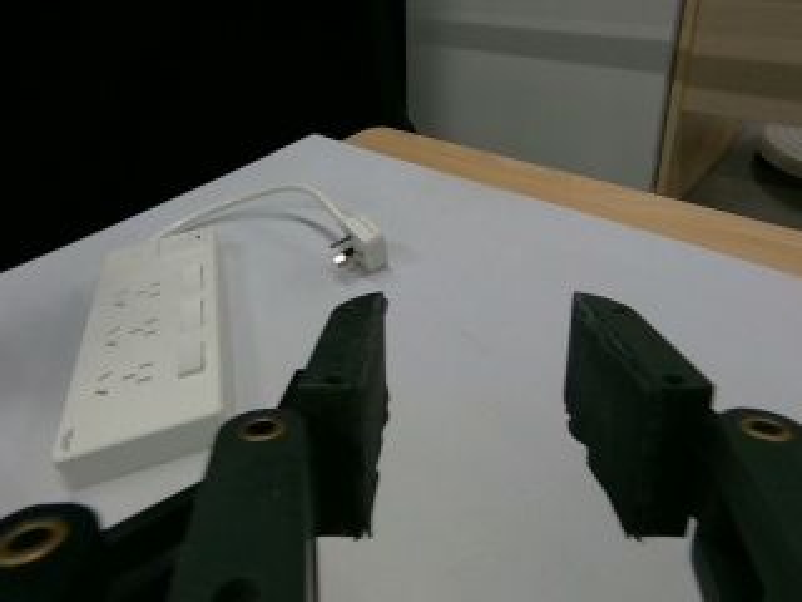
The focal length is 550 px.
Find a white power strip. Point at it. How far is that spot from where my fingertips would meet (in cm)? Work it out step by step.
Where the fingertips would meet: at (473, 332), depth: about 11.2 cm
White power strip: at (149, 402), depth: about 29.5 cm
Ahead = object depth - fingertip depth = 29.5 - 11.2 = 18.3 cm
Right of the fingertips: about -16.2 cm
Down from the fingertips: about 4.9 cm
Distance = sqrt(ahead^2 + right^2 + down^2) = sqrt(18.3^2 + (-16.2)^2 + 4.9^2) = 24.9 cm
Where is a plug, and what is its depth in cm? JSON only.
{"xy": [362, 247], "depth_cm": 39.6}
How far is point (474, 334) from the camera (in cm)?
34.4
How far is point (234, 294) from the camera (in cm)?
40.8
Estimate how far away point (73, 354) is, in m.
0.373
